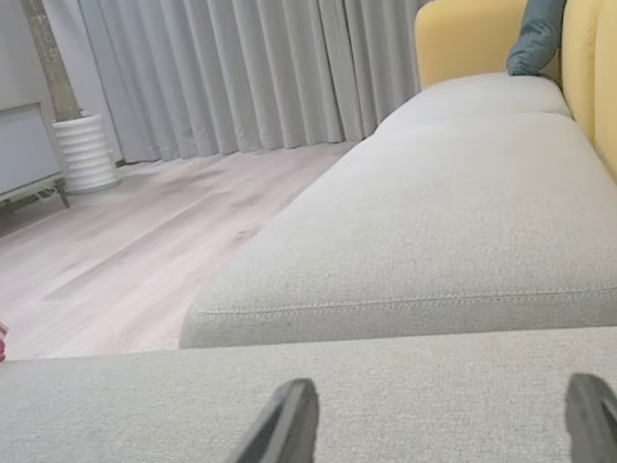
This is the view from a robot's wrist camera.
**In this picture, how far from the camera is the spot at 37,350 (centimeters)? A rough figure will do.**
Depth: 163 centimeters.

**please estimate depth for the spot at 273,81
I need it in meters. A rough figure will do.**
Approximately 4.07 meters.

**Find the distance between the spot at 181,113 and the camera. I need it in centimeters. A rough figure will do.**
About 430 centimeters from the camera.

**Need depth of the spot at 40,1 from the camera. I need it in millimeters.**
3648 millimeters from the camera.

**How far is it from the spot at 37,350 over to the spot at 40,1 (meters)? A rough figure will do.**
approx 2.55 meters

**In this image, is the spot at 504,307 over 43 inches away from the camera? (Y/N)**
N.

